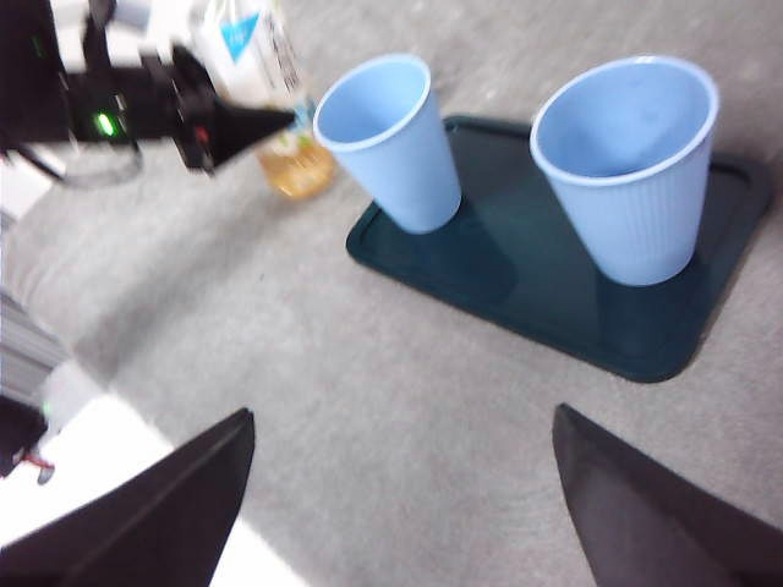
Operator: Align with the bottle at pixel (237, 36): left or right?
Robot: left
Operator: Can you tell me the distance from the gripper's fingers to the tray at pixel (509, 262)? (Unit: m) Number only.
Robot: 0.269
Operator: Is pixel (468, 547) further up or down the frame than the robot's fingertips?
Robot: down
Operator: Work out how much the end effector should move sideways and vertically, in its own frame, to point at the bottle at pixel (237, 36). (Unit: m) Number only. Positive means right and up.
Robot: -0.115, 0.099
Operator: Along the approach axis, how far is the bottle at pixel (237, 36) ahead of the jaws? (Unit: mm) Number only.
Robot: 326
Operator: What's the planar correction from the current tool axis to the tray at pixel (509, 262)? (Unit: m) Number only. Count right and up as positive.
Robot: 0.074, -0.045
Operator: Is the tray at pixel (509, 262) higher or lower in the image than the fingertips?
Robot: higher
